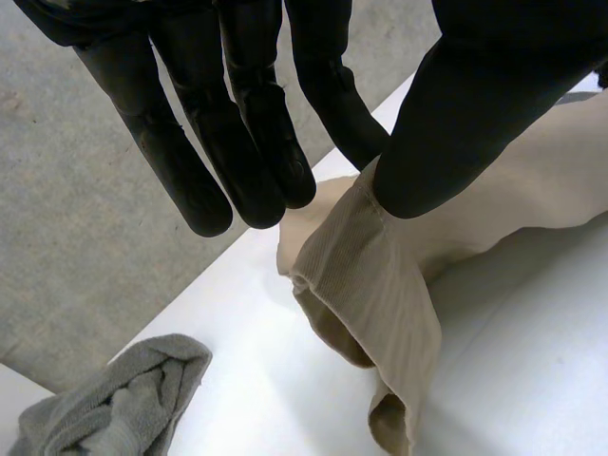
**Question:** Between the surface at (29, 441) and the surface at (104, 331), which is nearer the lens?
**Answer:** the surface at (29, 441)

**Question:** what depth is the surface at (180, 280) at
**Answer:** about 73.8 cm

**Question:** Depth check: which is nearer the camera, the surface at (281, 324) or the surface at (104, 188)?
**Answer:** the surface at (281, 324)

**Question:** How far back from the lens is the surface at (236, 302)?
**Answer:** about 56.8 cm

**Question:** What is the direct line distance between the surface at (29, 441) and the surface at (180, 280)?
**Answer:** about 32.7 cm

